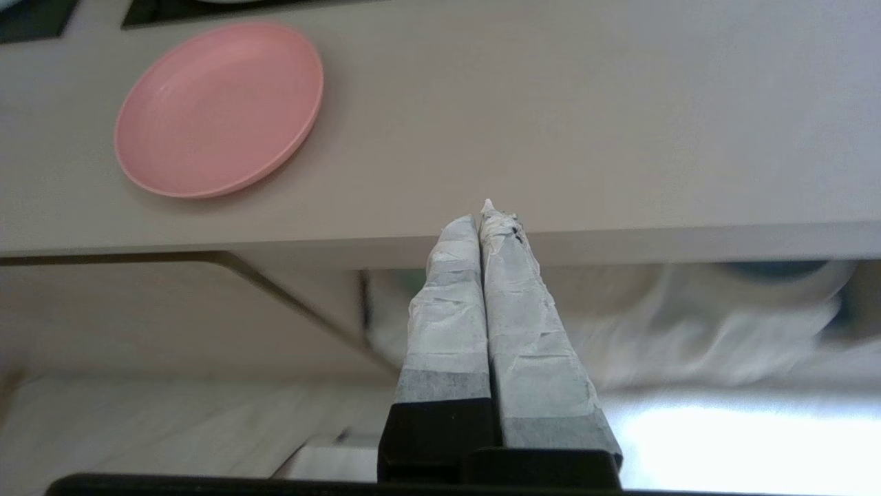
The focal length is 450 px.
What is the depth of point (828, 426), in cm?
100.9
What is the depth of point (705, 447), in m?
1.032
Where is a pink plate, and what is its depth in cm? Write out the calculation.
Pixel: (221, 104)
Edge pixels: (120, 162), (320, 62)
Size in the image = sqrt((320 - 120)**2 + (162 - 62)**2) = 224 px
Actual size ~ 19.9 cm
Depth = focal length * actual size / size in the image = 450 * 19.9 / 224 = 40.0 cm
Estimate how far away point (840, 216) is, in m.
0.299
